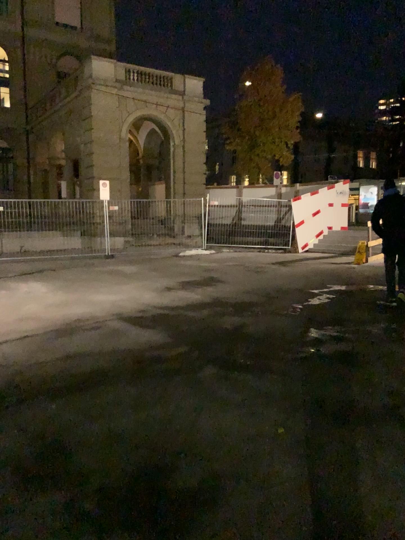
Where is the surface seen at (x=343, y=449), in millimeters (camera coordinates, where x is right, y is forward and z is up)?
(836, 2641, -1089)

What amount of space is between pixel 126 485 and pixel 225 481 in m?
0.52

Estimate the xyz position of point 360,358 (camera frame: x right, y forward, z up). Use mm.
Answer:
(1470, 4152, -874)

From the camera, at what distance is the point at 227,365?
4129 mm

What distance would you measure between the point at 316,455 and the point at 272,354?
5.93 ft

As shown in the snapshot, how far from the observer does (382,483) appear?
2.31 meters

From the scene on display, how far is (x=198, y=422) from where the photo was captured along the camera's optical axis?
3.02 metres

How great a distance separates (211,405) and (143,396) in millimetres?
550

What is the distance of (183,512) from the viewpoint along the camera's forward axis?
84.6 inches

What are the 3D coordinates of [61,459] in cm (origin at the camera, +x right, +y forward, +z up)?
(-81, 259, -113)

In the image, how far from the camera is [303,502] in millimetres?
2195

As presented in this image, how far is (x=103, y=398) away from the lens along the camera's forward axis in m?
3.45

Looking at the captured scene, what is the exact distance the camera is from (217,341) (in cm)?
481

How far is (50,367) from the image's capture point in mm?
4184

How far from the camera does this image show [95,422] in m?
3.06
